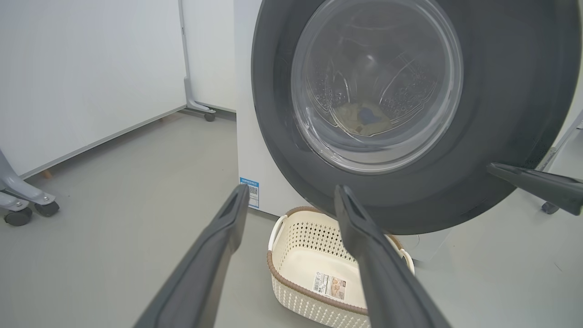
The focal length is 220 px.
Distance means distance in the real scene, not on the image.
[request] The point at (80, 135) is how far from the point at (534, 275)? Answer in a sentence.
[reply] The distance of the point at (534, 275) from the point at (80, 135) is about 65.7 inches.
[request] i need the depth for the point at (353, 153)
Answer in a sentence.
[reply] The picture puts the point at (353, 153) at a depth of 20.4 inches.
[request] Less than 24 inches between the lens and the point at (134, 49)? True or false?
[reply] False
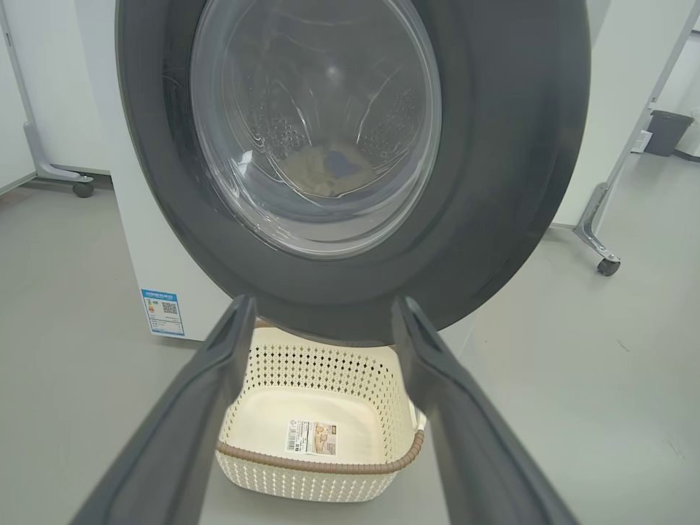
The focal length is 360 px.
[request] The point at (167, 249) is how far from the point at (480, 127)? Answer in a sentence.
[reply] The distance of the point at (480, 127) from the point at (167, 249) is about 19.5 inches.
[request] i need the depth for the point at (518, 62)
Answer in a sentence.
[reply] The picture puts the point at (518, 62) at a depth of 9.0 inches.
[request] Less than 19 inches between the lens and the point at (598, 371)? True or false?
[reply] False
